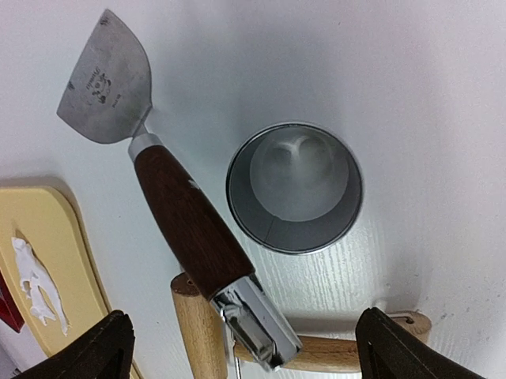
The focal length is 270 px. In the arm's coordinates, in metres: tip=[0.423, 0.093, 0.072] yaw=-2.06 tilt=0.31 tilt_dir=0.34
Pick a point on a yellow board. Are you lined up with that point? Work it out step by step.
Yellow board: pixel (37, 215)
Where the gripper would land: (253, 326)
Gap right in the picture ≈ -0.236 m
Gap up in the picture ≈ -0.003 m
Picture right, in the arm's axes = (cos(yaw), sin(yaw)) = (cos(-2.06), sin(-2.06)) = (-0.470, -0.883)
Picture up, in the arm's axes = (-sin(yaw), cos(yaw)) = (0.883, -0.470)
Move = gap right × picture right + gap up × picture up = -0.236 × (-0.470, -0.883) + (-0.003) × (0.883, -0.470) = (0.108, 0.210) m
New position = tip + move = (0.423, 0.093) + (0.108, 0.210) = (0.531, 0.303) m
Distance to move = √(0.108² + 0.210²) = 0.236 m
Lined up (within 0.02 m)? 0.236 ≥ 0.02, so no
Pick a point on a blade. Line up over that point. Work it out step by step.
Blade: pixel (106, 100)
Where the gripper would land: (253, 326)
Gap right in the picture ≈ -0.118 m
Gap up in the picture ≈ 0.094 m
Picture right, in the arm's axes = (cos(yaw), sin(yaw)) = (cos(-2.06), sin(-2.06)) = (-0.470, -0.883)
Picture up, in the arm's axes = (-sin(yaw), cos(yaw)) = (0.883, -0.470)
Move = gap right × picture right + gap up × picture up = -0.118 × (-0.470, -0.883) + 0.094 × (0.883, -0.470) = (0.138, 0.060) m
New position = tip + move = (0.423, 0.093) + (0.138, 0.060) = (0.561, 0.153) m
Distance to move = √(0.138² + 0.060²) = 0.150 m
Lined up before the move (within 0.02 m)? 0.150 ≥ 0.02, so no
